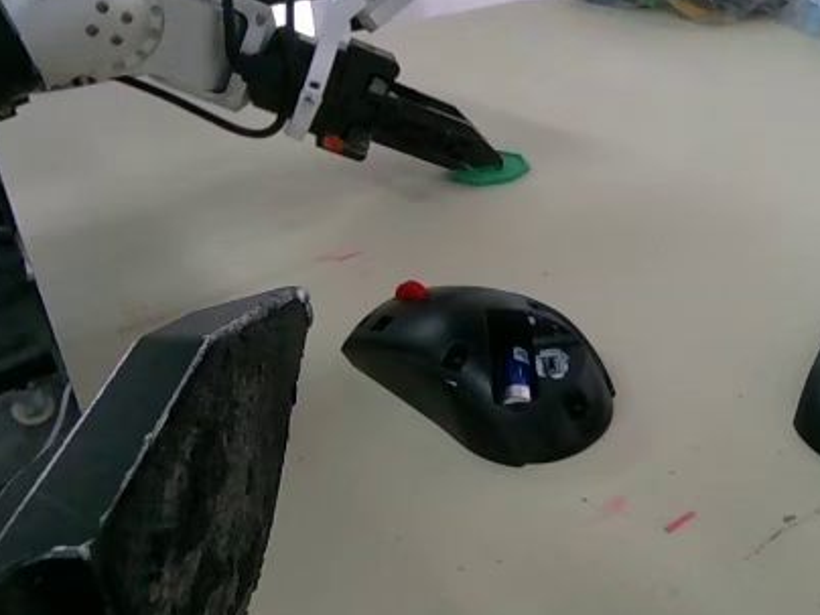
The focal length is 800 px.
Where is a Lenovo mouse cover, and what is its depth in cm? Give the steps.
Pixel: (486, 360)
Endpoints: (445, 427), (537, 300)
Apparent size = √((537 − 445)² + (427 − 300)²) = 157 px
True size ≈ 5.8 cm
Depth = focal length × true size ÷ apparent size = 800 × 5.8 ÷ 157 = 29.6 cm
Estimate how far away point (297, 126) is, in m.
0.42
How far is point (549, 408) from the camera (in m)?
0.26
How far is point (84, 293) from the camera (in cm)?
35.4
